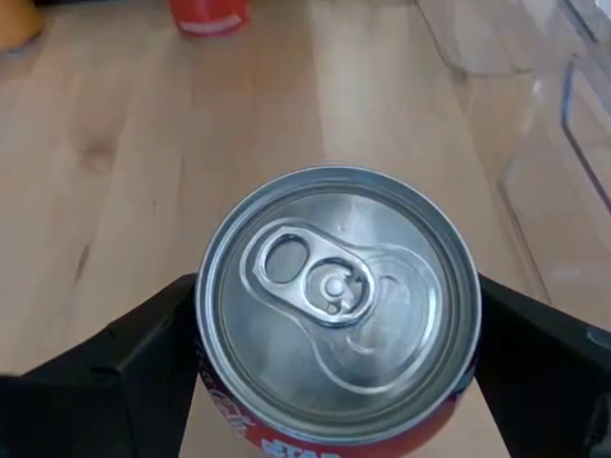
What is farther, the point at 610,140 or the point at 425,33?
the point at 425,33

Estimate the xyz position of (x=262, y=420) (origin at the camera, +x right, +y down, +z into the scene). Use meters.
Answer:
(-0.008, 0.036, 0.078)

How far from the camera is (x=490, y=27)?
328 mm

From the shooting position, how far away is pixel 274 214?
8.8 cm

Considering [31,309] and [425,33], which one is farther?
[425,33]

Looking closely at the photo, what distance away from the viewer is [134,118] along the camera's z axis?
299 millimetres

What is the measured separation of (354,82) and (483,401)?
226 mm

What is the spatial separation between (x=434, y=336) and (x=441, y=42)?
303mm

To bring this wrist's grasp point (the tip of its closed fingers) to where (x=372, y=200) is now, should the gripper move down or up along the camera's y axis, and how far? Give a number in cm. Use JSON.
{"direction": "up", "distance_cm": 2.5}

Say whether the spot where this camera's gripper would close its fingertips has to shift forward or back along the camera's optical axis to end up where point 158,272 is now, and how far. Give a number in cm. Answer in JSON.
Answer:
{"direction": "forward", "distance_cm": 11.9}

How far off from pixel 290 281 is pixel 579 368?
51 mm

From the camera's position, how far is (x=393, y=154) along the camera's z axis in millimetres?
265

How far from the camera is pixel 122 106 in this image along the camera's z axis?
30.7 cm

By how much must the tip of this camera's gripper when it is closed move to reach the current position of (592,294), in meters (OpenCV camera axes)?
(0.135, 0.014, 0.097)

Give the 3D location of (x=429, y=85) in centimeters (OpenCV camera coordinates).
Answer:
(8.9, -10.3, 29.7)

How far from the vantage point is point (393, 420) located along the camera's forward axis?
74mm

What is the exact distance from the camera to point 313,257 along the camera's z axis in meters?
0.08

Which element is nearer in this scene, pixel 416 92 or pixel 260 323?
pixel 260 323

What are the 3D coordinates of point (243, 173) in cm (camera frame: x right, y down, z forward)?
(-4.0, -3.5, 26.4)

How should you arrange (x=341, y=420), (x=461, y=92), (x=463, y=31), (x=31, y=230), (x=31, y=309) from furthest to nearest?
(x=463, y=31) → (x=461, y=92) → (x=31, y=230) → (x=31, y=309) → (x=341, y=420)

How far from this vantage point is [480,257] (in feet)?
0.73

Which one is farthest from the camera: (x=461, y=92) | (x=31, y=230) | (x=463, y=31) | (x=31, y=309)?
(x=463, y=31)

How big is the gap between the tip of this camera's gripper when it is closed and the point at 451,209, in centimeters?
15.3

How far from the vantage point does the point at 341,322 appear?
8.0 cm

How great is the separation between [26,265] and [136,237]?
66mm

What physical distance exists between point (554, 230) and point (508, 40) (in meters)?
0.17

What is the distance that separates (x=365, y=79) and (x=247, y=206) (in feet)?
0.81
